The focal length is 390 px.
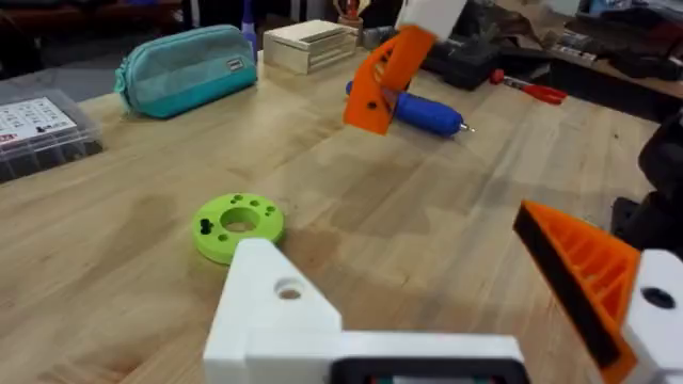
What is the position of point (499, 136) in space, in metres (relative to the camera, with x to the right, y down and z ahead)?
(0.272, -0.101, 0.654)

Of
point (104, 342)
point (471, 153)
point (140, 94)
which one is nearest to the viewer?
point (104, 342)

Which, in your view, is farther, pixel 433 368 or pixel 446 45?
pixel 446 45

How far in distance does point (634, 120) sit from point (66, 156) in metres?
0.983

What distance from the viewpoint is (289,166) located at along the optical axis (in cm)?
50.4

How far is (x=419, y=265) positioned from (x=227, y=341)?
1.066 ft

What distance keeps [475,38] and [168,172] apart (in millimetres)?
749

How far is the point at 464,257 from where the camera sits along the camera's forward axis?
412 mm

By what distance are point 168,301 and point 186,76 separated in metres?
0.376

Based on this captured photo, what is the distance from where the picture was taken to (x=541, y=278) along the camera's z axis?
401mm

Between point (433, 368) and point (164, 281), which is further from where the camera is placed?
point (164, 281)

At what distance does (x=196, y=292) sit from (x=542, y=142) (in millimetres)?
593

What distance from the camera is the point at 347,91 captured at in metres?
0.695

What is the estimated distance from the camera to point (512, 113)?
740mm

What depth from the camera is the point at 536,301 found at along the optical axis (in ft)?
1.240

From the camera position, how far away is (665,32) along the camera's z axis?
131.7 cm

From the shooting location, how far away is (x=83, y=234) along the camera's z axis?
37.1cm

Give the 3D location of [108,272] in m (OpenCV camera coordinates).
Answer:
(-0.201, 0.067, 0.340)

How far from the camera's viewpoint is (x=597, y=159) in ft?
2.075

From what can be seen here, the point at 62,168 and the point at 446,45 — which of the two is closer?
the point at 62,168

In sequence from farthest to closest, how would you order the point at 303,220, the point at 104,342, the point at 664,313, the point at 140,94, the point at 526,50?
the point at 526,50, the point at 140,94, the point at 303,220, the point at 104,342, the point at 664,313

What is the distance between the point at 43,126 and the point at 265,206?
0.908ft

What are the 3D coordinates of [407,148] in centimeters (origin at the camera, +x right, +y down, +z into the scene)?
(10.3, -7.1, 58.1)
